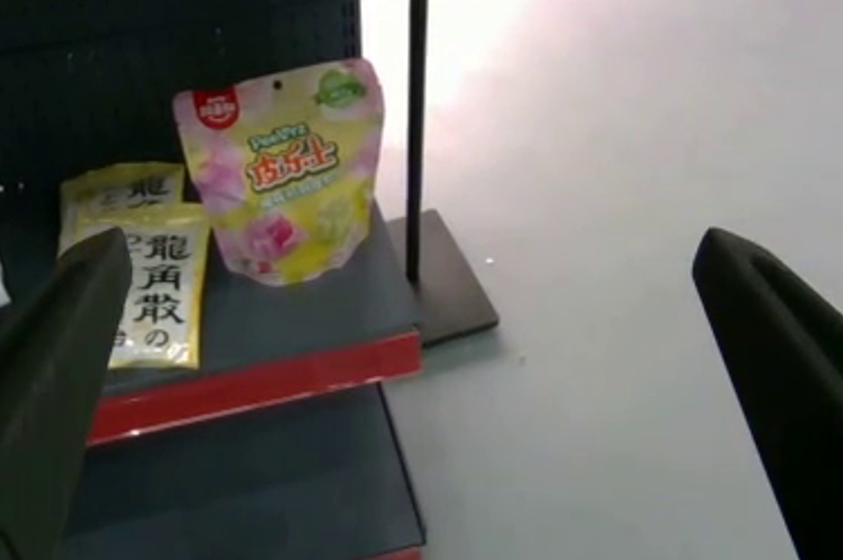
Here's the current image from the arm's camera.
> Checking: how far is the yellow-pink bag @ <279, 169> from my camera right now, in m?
About 0.632 m.
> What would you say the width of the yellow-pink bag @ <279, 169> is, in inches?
About 6.2 in.
